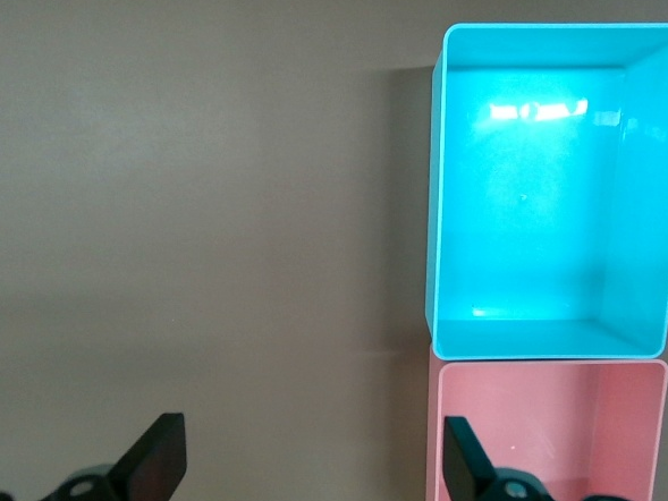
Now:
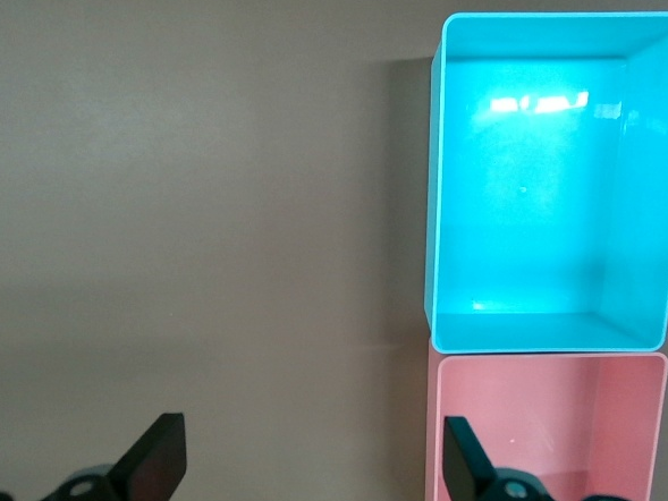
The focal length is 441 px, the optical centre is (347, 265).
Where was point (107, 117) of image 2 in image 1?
[111, 124]
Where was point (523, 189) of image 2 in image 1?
[523, 197]
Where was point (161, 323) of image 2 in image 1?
[163, 329]
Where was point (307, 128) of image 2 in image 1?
[310, 136]
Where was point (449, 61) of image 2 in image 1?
[450, 70]
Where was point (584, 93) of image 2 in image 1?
[583, 101]
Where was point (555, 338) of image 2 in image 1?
[555, 344]
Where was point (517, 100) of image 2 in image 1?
[517, 108]
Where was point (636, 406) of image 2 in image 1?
[637, 412]
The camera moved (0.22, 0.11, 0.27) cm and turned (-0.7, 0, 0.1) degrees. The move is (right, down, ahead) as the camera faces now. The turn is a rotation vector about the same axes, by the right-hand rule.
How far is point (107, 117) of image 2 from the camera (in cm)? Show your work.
Same point in image 1: (111, 124)
Lens distortion: small
With the camera's turn undone = (111, 124) rotated by (0.7, 0, -0.1) degrees = (110, 118)
Parallax in x = 110 − 107 = 3 px, too small to triangulate
Depth by eye ≈ 49.3 cm
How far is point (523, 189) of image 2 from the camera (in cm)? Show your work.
Same point in image 1: (523, 197)
Lens distortion: small
With the camera's turn undone = (523, 197) rotated by (0.7, 0, -0.1) degrees = (523, 191)
Parallax in y = 191 − 189 = 2 px, too small to triangulate
Depth by eye ≈ 51.3 cm
